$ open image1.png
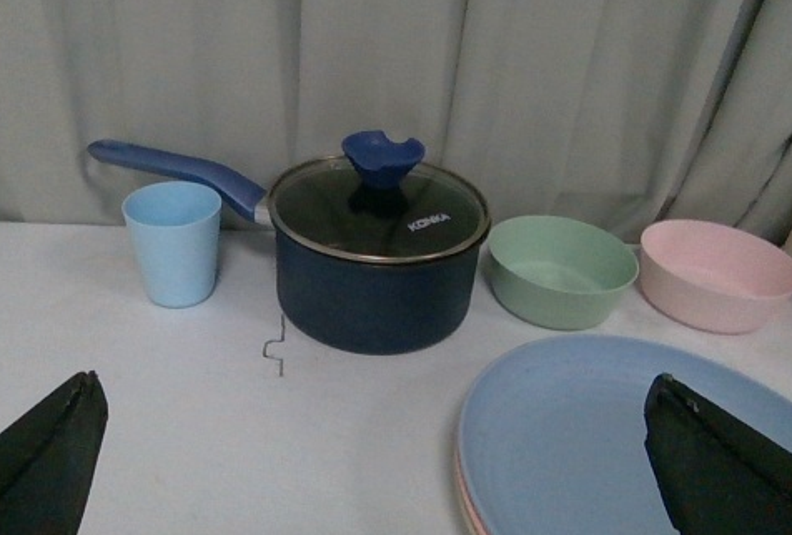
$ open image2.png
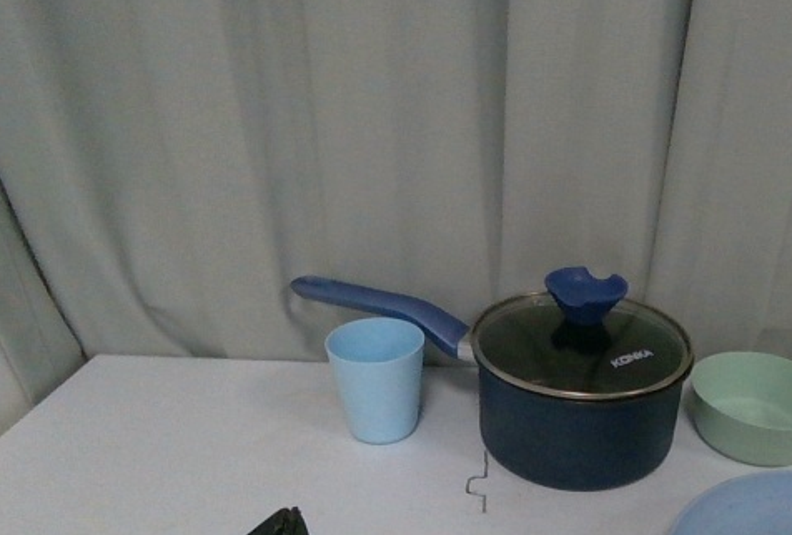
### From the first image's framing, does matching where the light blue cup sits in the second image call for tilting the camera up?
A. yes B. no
A.

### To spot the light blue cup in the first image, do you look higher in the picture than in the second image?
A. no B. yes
B.

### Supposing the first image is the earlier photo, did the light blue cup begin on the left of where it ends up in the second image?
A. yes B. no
A.

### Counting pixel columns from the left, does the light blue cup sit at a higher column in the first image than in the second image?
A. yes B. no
B.

